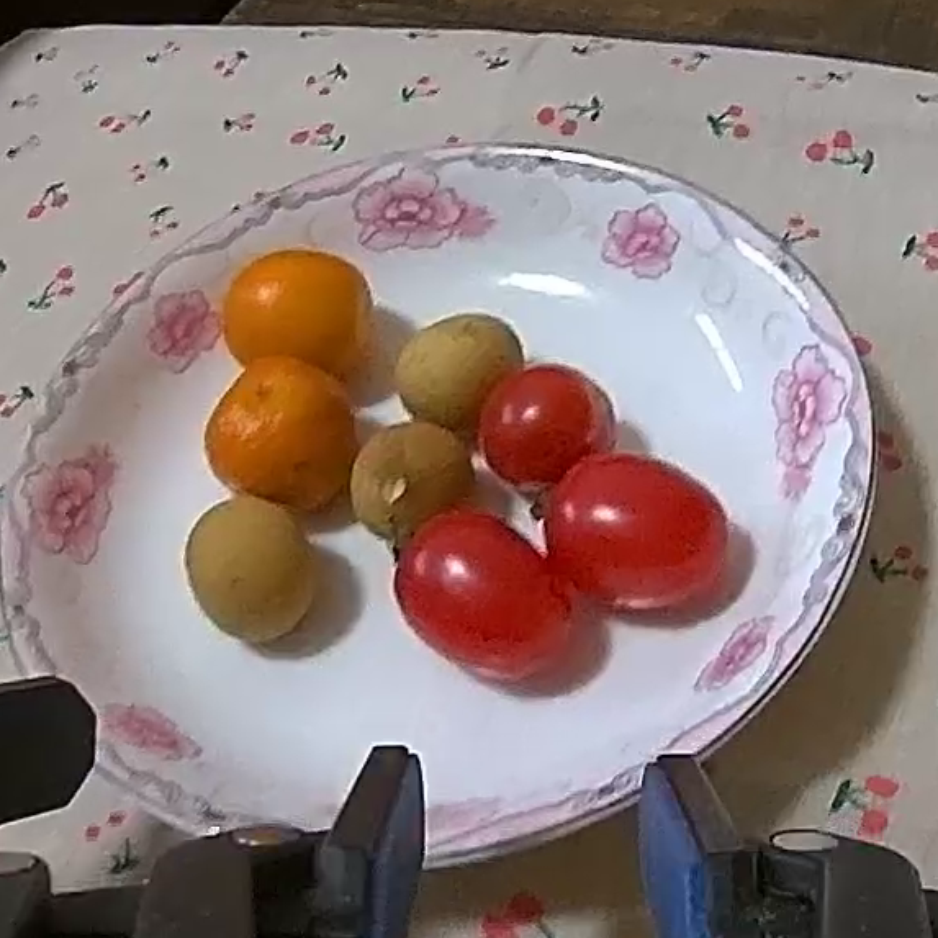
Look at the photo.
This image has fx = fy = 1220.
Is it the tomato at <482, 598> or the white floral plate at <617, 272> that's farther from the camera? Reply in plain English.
Of the tomato at <482, 598> and the white floral plate at <617, 272>, the one with the larger depth is the white floral plate.

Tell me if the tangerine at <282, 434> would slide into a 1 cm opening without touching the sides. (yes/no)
No.

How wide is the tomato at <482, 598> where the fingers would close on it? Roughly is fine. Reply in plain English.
The tomato at <482, 598> measures 4 cm across.

